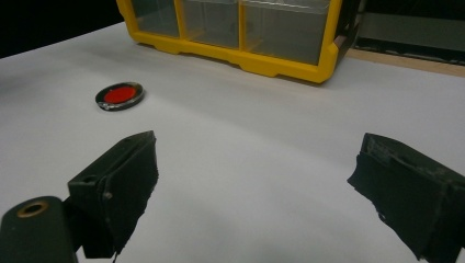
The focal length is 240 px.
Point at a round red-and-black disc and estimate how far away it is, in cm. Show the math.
Pixel: (118, 96)
Opposite edges: (97, 103), (142, 89)
Span in pixels = sqrt((142 - 97)^2 + (103 - 89)^2) = 47 px
Real span: about 5.8 cm
Depth = focal length * real span / span in pixels = 240 * 5.8 / 47 = 29.6 cm
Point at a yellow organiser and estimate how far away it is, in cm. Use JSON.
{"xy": [284, 37], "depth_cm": 31.5}
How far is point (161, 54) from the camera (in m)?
0.436
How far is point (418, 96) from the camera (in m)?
0.288
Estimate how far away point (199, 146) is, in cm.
24.2
